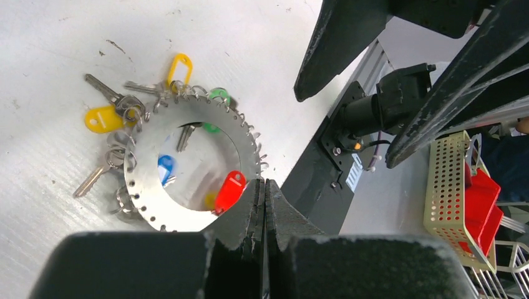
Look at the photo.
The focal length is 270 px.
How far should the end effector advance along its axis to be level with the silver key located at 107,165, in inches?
Still 2.1 in.
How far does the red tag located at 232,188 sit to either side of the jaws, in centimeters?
My estimate is 3.5 cm left.
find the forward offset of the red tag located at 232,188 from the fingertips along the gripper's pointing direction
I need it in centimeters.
Something like 6.5 cm.
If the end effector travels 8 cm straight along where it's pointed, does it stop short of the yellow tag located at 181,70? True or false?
true
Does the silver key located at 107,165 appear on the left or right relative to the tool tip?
It's left for the silver key located at 107,165.
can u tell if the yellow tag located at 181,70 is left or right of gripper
I'm going with left.
